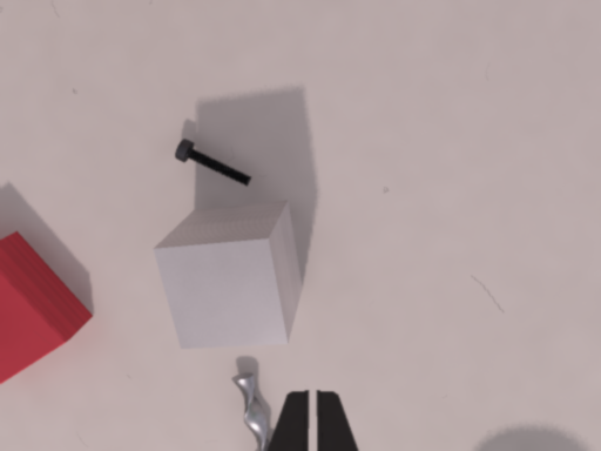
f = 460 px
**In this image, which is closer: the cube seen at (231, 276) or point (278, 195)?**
cube seen at (231, 276)

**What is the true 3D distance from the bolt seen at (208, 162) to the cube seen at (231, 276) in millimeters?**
53

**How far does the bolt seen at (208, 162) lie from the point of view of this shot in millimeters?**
194

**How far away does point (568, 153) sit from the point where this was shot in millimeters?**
180

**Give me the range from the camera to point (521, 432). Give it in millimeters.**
230

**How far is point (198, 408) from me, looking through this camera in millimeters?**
252

